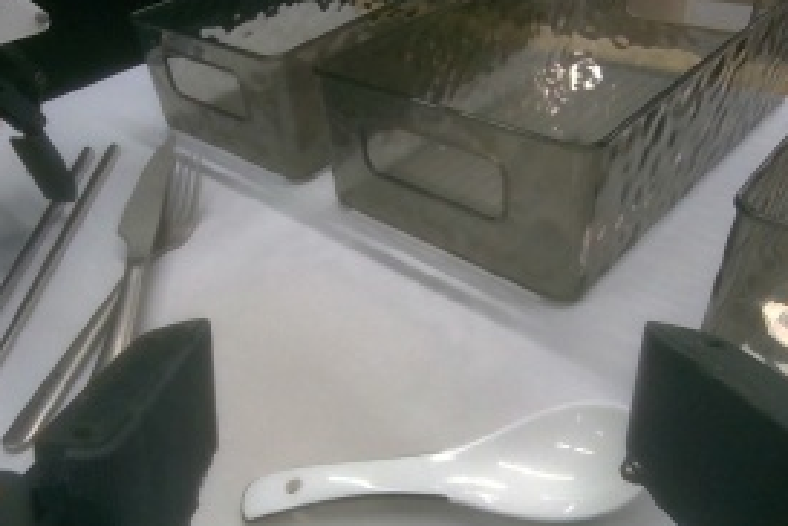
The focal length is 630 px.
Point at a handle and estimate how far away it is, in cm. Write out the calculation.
Position in the image: (301, 486)
Opposite edges: (244, 498), (433, 471)
Span in the image = sqrt((433 - 244)^2 + (498 - 471)^2) = 191 px
True span ≈ 6.5 cm
Depth = focal length * true span / span in the image = 630 * 6.5 / 191 = 21.4 cm
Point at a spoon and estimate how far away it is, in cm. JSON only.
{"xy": [535, 472], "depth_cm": 21.5}
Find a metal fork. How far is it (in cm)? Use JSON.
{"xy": [180, 212], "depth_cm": 36.1}
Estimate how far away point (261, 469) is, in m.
0.229
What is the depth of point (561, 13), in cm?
44.6
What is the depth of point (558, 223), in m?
0.250
